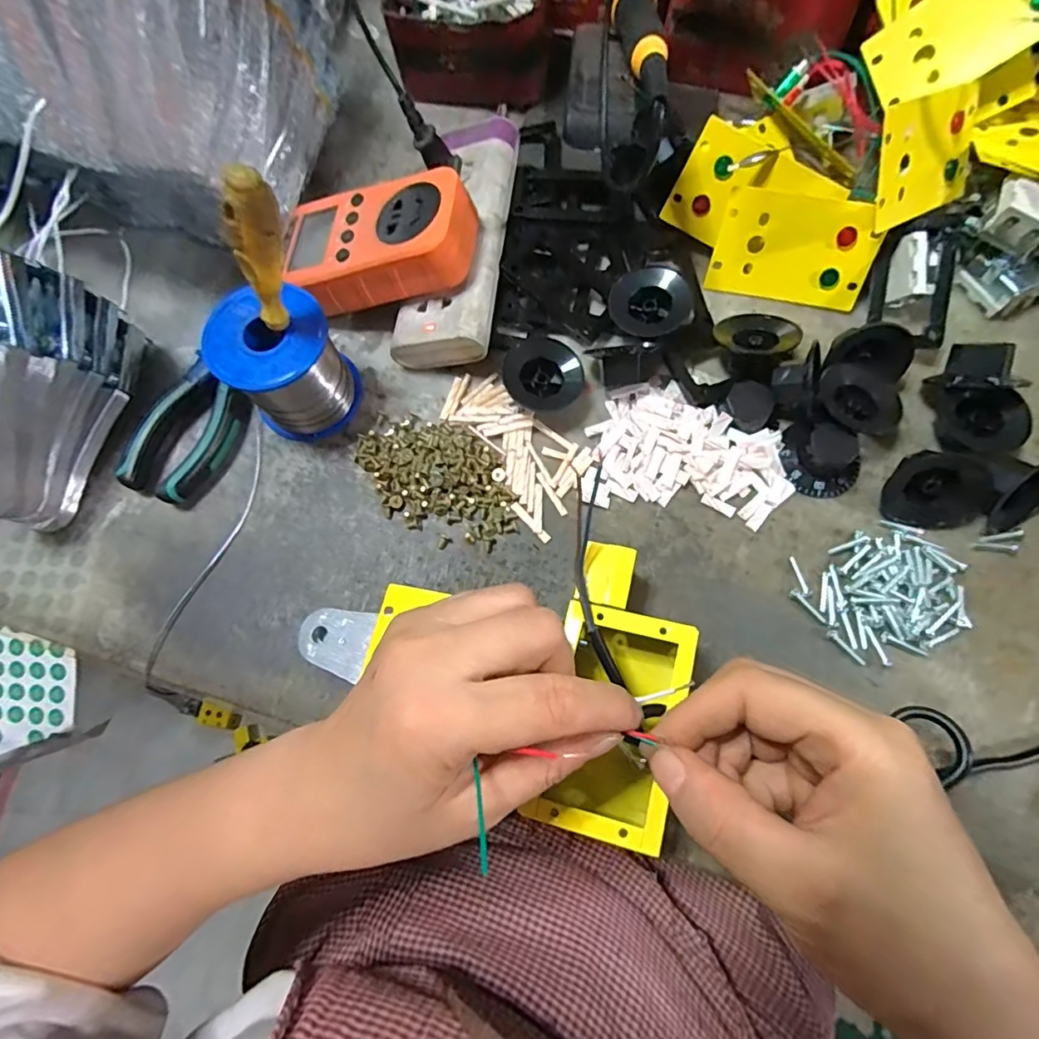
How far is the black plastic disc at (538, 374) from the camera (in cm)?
32.1
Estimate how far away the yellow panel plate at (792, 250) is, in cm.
33.4
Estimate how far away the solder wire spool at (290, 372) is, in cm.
30.4
